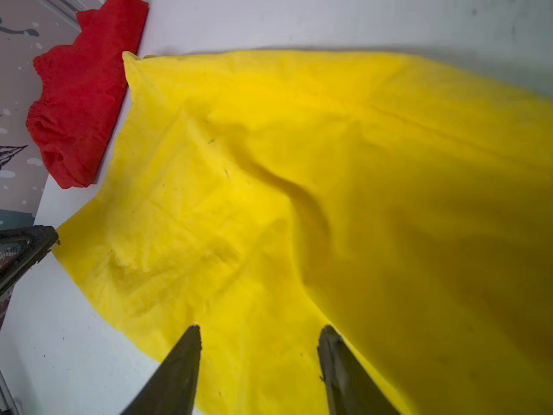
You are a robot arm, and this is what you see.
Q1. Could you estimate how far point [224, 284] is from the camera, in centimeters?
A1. 18.9cm

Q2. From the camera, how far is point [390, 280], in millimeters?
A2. 147mm

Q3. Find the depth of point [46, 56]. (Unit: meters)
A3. 0.425m

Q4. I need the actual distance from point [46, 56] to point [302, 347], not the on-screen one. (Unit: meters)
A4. 0.655m

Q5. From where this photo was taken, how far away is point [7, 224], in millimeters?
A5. 478mm

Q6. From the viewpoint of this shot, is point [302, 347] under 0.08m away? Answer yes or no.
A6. No

